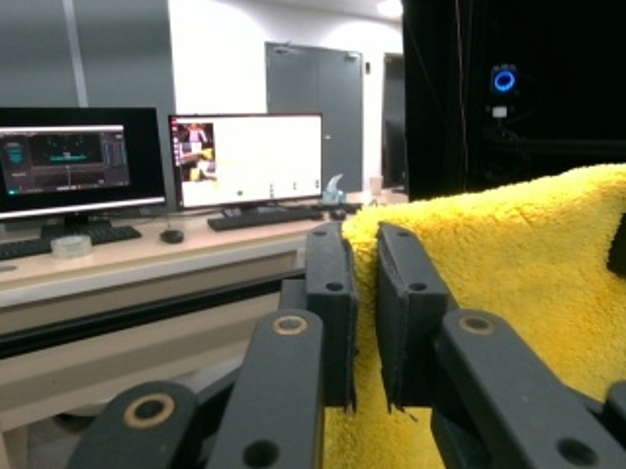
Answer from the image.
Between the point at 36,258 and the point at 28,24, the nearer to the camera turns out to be the point at 36,258.
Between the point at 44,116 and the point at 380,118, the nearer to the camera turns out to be the point at 44,116.
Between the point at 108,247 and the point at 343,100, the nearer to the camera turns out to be the point at 108,247.
